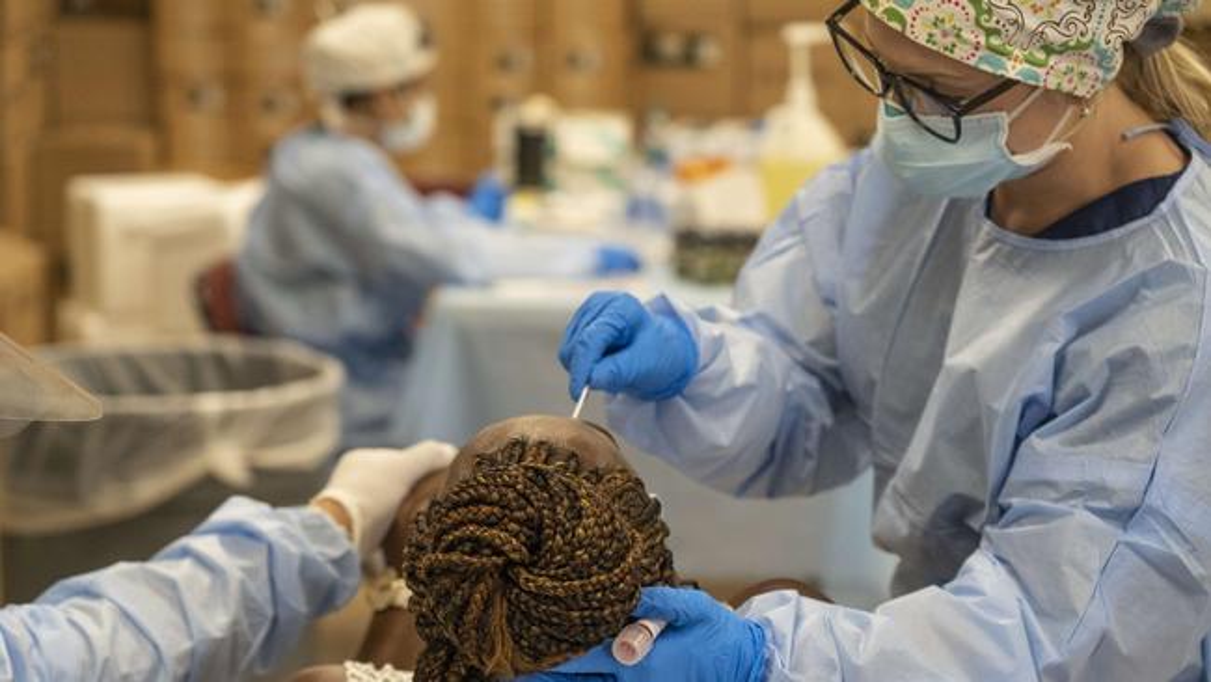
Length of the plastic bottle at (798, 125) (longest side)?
0.28 m
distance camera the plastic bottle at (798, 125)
3.58 m
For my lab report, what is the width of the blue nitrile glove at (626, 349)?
0.09 m
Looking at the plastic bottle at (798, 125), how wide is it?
0.10 m
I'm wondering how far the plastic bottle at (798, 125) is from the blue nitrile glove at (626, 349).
1.42 m
